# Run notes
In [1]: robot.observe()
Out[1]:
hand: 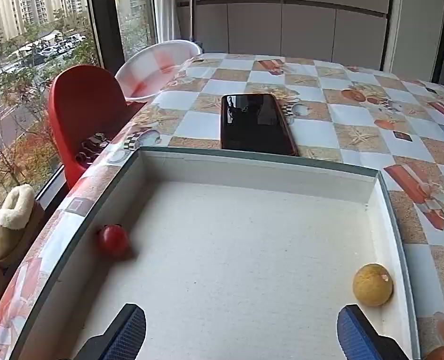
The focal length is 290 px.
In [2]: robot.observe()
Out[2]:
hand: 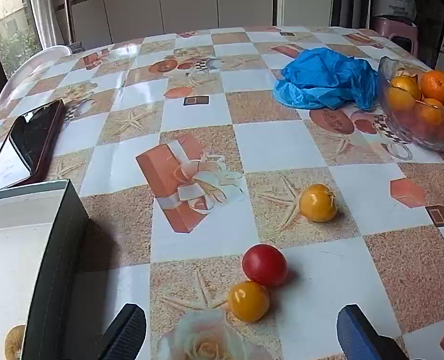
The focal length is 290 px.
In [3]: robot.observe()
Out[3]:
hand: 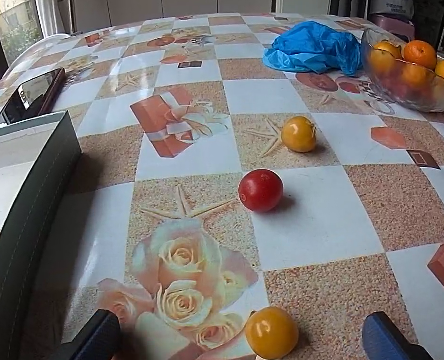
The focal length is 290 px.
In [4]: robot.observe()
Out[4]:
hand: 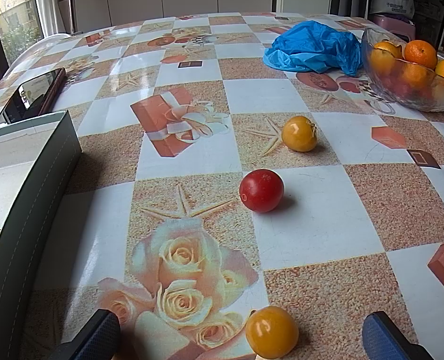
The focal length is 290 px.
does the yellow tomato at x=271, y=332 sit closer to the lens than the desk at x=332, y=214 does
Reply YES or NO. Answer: YES.
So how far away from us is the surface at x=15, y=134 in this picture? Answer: 7.3 in.
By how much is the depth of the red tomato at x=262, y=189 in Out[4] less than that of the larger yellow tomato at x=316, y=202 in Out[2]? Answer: 0.9 in.
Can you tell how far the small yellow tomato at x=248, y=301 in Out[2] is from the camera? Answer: 4.8 in.
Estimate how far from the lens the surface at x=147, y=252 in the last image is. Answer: 5.3 in.
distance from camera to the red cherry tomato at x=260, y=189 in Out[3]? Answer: 5.5 in.
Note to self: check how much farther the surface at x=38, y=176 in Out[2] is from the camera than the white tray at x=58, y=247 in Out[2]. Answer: 3.5 in.
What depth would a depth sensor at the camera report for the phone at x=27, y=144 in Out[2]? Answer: 10.4 in.
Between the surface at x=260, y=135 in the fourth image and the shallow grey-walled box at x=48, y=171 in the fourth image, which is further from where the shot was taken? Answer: The surface at x=260, y=135 in the fourth image.
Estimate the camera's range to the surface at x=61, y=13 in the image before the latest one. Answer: 48.2 in.
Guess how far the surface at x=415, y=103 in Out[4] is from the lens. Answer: 9.1 in.
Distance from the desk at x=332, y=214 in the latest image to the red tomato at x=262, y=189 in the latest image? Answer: 1.7 in.
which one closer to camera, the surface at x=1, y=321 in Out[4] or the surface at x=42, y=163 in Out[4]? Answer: The surface at x=1, y=321 in Out[4].
